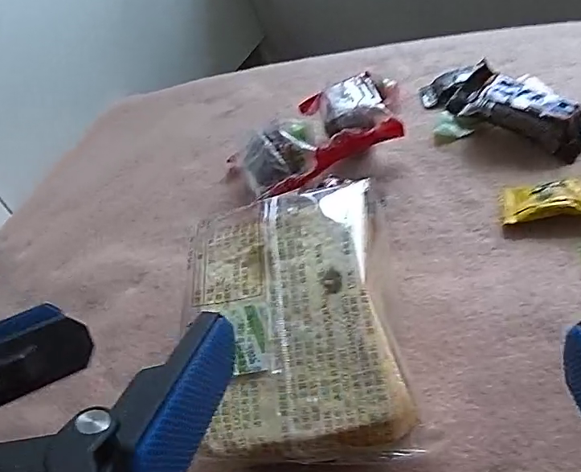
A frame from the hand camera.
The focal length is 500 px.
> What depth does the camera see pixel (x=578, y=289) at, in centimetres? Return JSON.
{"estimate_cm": 18.0}
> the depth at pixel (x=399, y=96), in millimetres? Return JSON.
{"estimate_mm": 339}
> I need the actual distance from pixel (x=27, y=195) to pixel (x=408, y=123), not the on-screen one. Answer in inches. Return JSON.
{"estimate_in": 17.8}
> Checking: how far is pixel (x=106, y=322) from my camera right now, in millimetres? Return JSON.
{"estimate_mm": 298}
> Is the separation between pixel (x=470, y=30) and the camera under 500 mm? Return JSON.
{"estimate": false}
